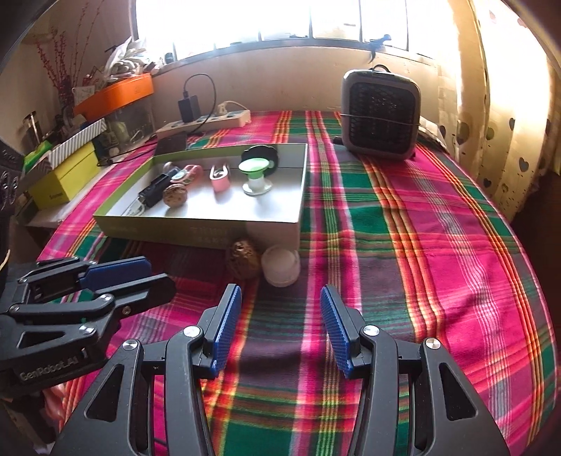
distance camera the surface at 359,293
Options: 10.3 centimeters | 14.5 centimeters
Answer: 14.5 centimeters
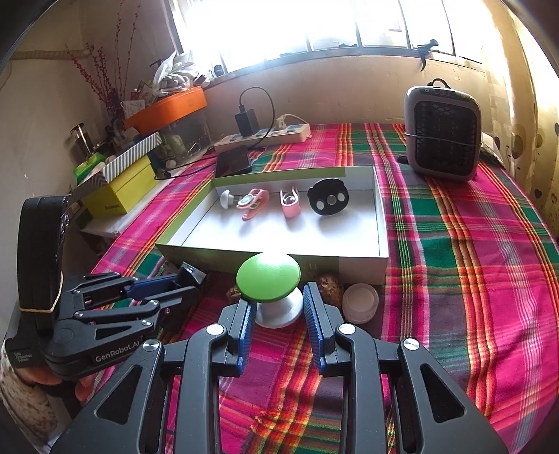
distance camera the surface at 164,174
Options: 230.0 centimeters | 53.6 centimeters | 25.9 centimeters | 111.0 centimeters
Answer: 53.6 centimeters
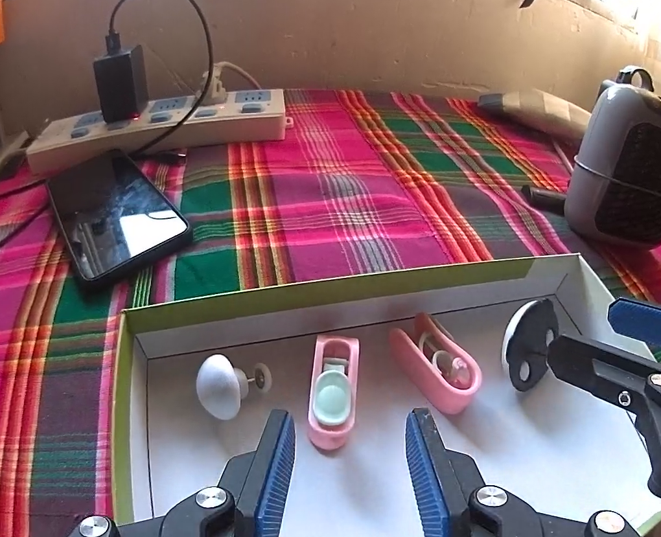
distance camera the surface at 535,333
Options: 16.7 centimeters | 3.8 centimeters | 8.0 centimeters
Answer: 16.7 centimeters
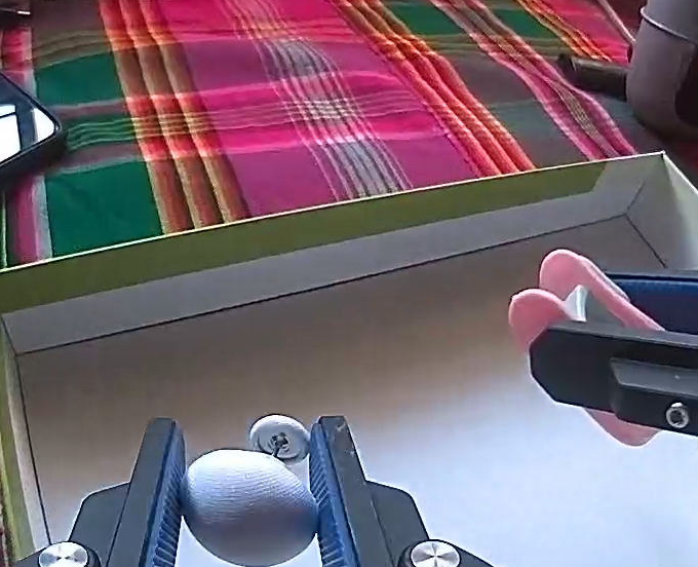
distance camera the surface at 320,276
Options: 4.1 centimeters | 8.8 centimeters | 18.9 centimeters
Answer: 18.9 centimeters
